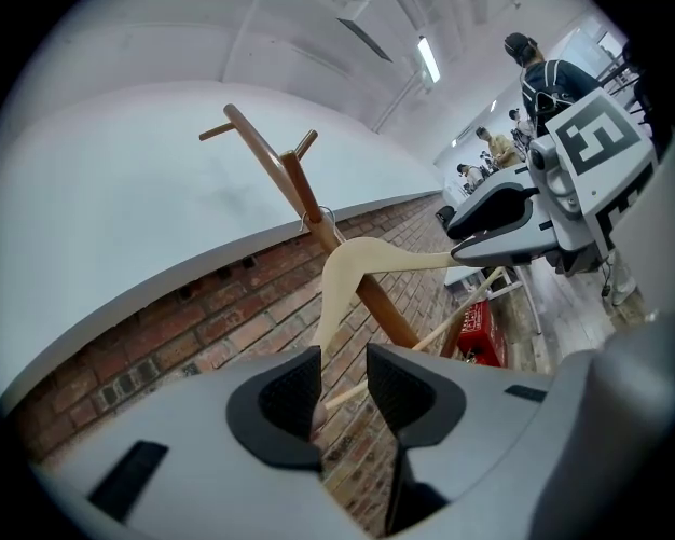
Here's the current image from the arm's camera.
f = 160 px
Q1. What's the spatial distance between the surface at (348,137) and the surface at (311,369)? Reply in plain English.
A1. ~157.0 centimeters

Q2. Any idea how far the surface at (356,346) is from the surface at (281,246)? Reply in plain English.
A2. I'd say 40.9 centimeters.

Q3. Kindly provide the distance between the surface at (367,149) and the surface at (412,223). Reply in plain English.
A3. 74.9 centimeters or so.

